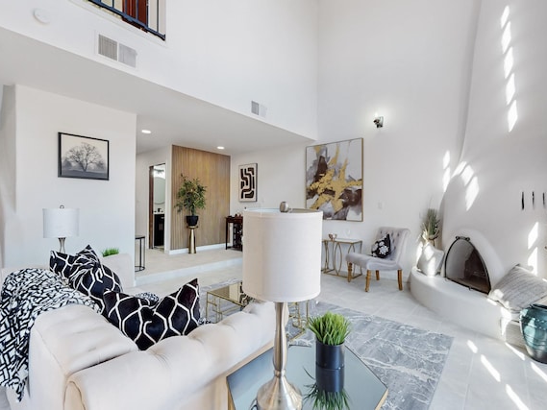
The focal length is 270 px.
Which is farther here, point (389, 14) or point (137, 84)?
point (389, 14)

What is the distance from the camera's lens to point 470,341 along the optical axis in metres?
2.43

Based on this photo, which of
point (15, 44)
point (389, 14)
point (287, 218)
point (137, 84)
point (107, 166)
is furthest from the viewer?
point (389, 14)

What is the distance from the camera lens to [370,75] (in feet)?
15.0

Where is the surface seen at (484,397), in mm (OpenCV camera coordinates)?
(1361, 1237, 1741)

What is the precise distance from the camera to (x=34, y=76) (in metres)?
2.74

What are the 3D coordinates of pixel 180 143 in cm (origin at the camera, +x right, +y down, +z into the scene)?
(-197, -130, 570)

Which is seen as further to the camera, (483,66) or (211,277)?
(211,277)

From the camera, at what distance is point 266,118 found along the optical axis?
4.19 meters

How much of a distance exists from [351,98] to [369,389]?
4.58 metres

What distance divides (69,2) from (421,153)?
14.5 feet

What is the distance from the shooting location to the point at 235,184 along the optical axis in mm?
6889

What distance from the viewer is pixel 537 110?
263cm

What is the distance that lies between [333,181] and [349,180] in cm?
32

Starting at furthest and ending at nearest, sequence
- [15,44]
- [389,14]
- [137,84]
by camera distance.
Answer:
[389,14] > [137,84] > [15,44]

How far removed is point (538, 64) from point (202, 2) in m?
3.73

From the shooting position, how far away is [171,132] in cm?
486

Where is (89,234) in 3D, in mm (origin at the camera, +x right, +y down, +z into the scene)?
(-2400, 389, 3525)

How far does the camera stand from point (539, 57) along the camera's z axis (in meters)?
2.67

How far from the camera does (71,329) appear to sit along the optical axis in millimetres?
937

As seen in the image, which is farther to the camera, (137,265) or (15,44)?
(137,265)

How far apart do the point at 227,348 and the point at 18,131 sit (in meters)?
3.53

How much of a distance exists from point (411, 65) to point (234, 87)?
109 inches
